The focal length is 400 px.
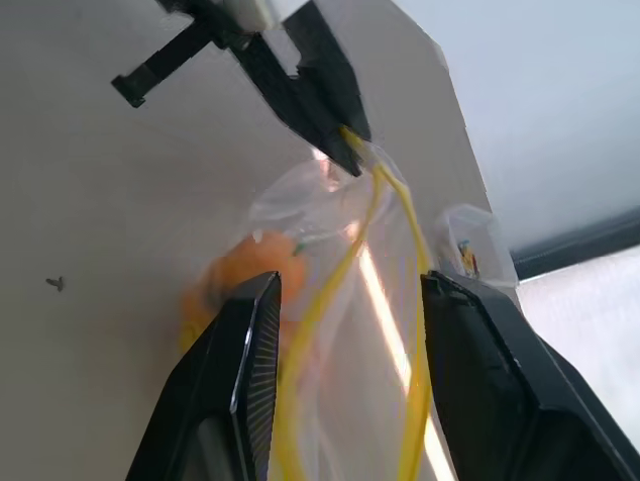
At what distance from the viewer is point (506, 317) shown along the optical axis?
0.07 metres

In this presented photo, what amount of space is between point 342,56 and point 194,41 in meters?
0.06

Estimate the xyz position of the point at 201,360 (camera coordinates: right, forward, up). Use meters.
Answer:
(-0.020, 0.066, -0.020)

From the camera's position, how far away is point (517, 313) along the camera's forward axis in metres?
0.07

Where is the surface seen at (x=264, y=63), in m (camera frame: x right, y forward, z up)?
(-0.022, 0.161, 0.073)

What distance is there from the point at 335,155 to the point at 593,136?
0.87 meters

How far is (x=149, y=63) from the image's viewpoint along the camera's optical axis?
0.16 m

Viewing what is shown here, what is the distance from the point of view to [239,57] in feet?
0.54

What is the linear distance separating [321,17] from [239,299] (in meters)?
0.13

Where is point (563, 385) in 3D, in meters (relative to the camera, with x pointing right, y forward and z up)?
(0.037, 0.059, -0.022)

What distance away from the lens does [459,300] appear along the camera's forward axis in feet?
0.25

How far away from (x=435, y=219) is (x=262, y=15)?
395mm

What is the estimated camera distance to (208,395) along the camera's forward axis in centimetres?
6.0

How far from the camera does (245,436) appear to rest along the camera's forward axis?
6.2 cm

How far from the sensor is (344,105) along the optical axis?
0.579 feet

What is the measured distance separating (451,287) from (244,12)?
126mm

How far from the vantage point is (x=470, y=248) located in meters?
0.48

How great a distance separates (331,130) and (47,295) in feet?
0.51
